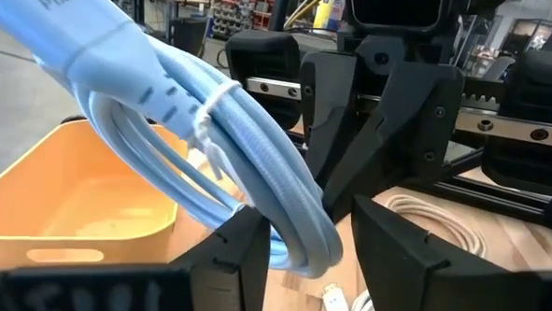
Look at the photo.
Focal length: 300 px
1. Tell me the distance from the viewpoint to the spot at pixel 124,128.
about 3.9 in
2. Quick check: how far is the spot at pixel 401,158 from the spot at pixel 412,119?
about 0.9 in
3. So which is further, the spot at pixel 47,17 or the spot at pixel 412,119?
the spot at pixel 412,119
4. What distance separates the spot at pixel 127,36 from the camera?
about 3.1 in
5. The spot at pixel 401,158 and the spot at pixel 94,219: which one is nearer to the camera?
the spot at pixel 401,158
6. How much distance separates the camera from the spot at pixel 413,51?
about 5.8 in
